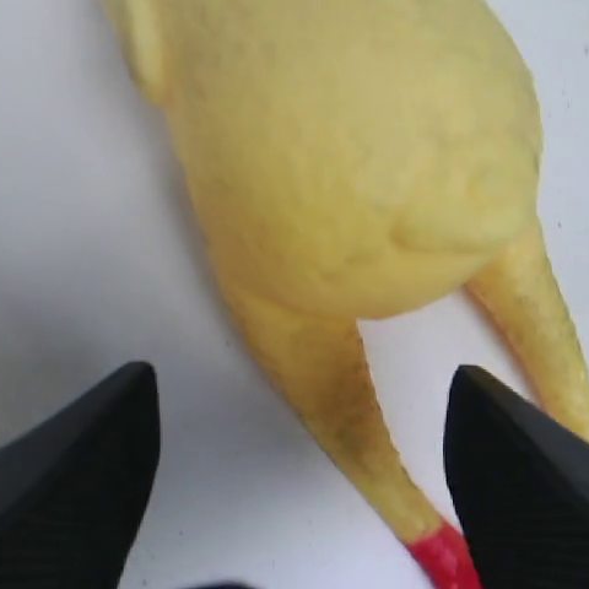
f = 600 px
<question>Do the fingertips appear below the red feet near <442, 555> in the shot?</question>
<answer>no</answer>
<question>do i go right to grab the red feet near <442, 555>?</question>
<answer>yes</answer>
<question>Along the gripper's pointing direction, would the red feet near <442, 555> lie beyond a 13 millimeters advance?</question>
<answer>yes</answer>
